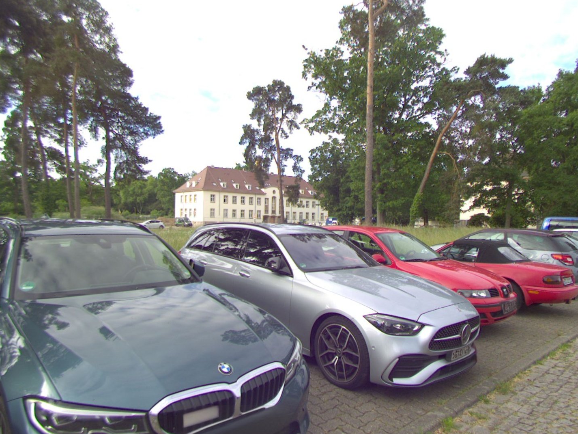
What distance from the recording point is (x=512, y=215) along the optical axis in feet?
182

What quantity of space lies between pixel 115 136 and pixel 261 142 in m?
22.7

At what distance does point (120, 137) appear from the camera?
4594 centimetres

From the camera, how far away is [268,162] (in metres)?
61.1

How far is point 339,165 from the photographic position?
79810 millimetres

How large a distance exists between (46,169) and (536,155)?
203 feet

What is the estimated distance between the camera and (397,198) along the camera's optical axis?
4941cm

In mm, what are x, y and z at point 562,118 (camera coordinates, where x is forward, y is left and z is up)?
(60137, -39995, 13887)

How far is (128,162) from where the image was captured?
44.5 metres

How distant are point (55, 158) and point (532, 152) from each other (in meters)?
58.8

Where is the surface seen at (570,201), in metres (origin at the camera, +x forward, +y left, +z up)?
(58.62, -40.32, 2.09)

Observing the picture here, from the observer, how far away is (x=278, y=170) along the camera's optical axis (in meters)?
58.5

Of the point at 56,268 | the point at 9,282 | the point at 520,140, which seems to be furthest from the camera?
the point at 520,140

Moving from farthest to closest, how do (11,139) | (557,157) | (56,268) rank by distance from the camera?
(557,157)
(11,139)
(56,268)

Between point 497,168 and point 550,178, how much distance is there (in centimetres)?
814

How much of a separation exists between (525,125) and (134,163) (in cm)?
5148

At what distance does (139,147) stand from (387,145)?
1189 inches

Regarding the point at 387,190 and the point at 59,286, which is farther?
the point at 387,190

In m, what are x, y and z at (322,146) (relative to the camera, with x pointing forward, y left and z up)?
(76.41, -6.29, 12.73)

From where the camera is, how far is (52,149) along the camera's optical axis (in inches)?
1814

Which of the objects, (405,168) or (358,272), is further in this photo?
(405,168)

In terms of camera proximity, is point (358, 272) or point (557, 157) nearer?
point (358, 272)

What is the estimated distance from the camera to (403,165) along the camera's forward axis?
5113 cm
